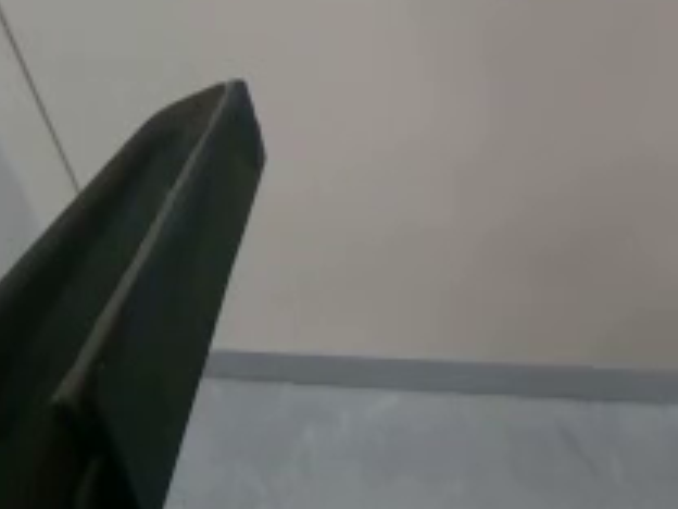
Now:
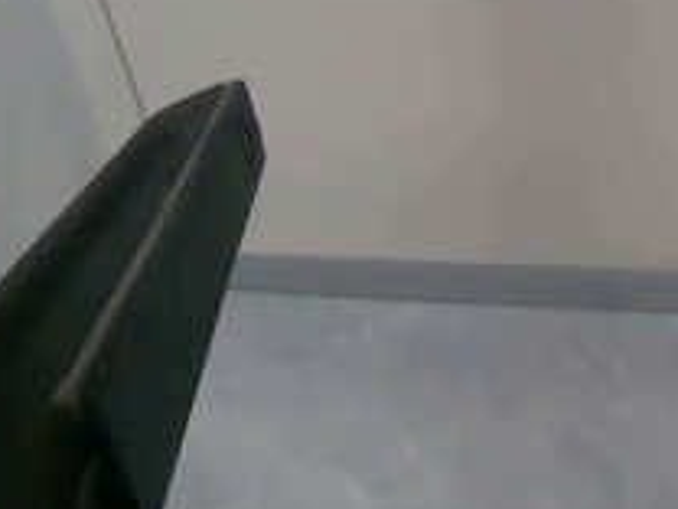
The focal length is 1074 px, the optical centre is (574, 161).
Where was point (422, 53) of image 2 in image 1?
[391, 150]
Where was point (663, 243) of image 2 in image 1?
[664, 339]
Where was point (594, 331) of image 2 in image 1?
[588, 425]
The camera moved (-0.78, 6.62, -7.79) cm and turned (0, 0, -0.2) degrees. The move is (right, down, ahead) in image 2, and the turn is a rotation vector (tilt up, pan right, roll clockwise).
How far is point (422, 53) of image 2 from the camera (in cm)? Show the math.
In image 1: (391, 150)
Lens distortion: small
With the camera's turn undone = (391, 150) rotated by (0, 0, 0.2) degrees = (391, 149)
Parallax in y = 149 - 53 = 96 px
Pixels from centre = 149 - 161 = -12 px
Depth = (focal length * move down - pixels from centre * move ahead) / parallax = (1074 * 6.62 - (-12) * (-7.79)) / 96 = (7109.88 - 93.48) / 96 = 7016.4 / 96 = 73.1 cm
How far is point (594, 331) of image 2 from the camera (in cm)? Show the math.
In image 1: (588, 425)
Lens distortion: small
With the camera's turn undone = (588, 425) rotated by (0, 0, 0.2) degrees = (587, 425)
Parallax in y = 425 - 331 = 94 px
Pixels from centre = 425 - 161 = 264 px
Depth = (focal length * move down - pixels from centre * move ahead) / parallax = (1074 * 6.62 - 264 * (-7.79)) / 94 = (7109.88 - (-2056.56)) / 94 = 9166.44 / 94 = 97.5 cm
